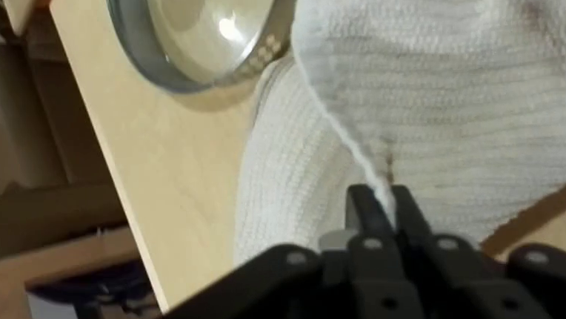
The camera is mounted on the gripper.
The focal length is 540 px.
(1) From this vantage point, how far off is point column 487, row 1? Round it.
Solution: about 18 cm
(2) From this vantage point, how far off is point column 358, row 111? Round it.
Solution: about 18 cm
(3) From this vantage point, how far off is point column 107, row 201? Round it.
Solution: about 162 cm
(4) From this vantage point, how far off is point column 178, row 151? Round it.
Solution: about 43 cm
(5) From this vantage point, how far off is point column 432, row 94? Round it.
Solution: about 18 cm
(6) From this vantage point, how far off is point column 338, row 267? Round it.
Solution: about 13 cm
